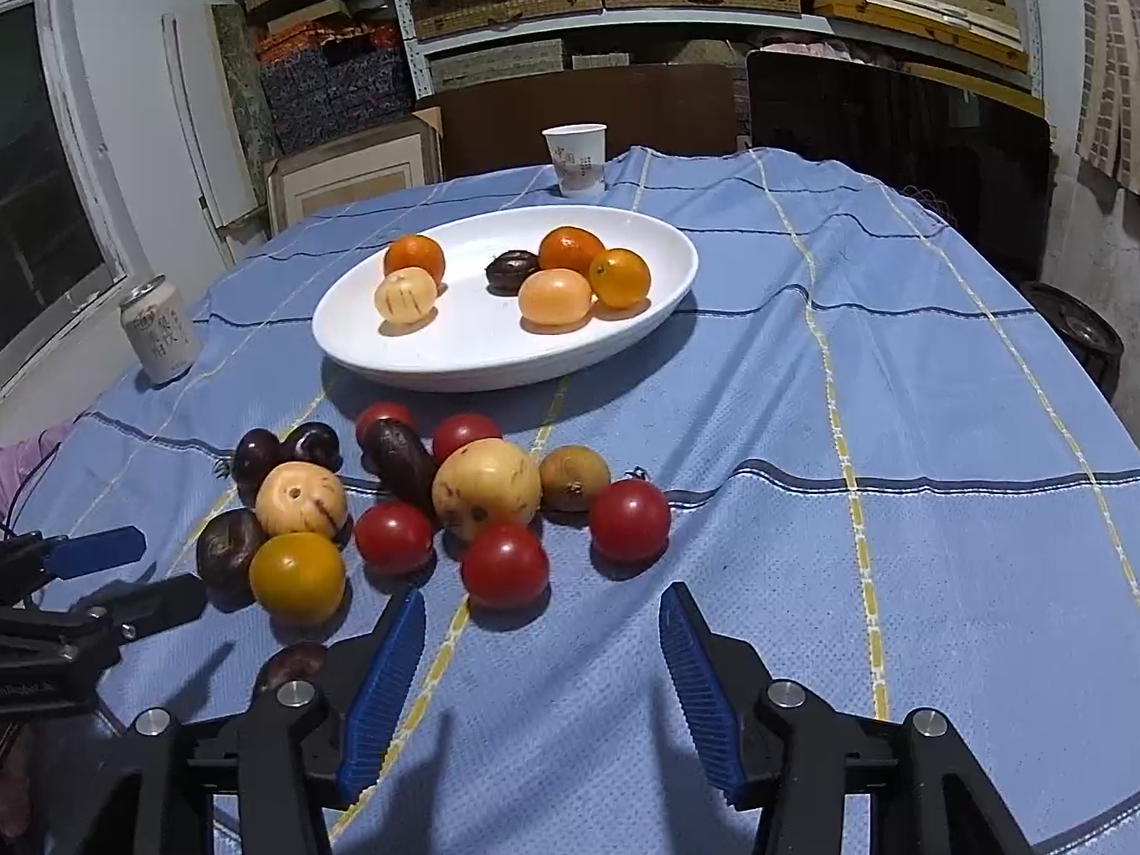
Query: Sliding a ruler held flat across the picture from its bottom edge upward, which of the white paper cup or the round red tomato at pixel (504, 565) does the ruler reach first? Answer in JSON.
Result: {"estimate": "the round red tomato"}
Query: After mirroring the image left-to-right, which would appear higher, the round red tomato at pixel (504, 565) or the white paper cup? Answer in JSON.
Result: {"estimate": "the white paper cup"}
